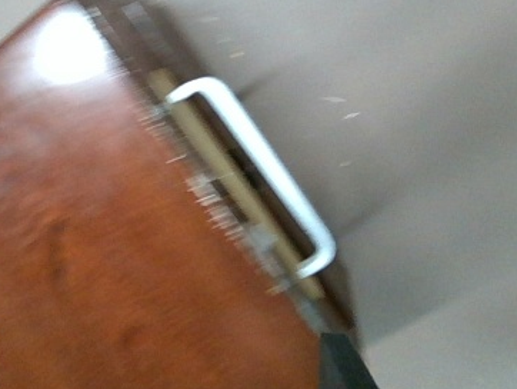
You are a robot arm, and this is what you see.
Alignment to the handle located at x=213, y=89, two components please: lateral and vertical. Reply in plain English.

2.5 centimeters to the right and 7.6 centimeters up to line up with the handle located at x=213, y=89.

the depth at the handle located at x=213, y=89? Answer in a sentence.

I'd say 38.6 centimeters.

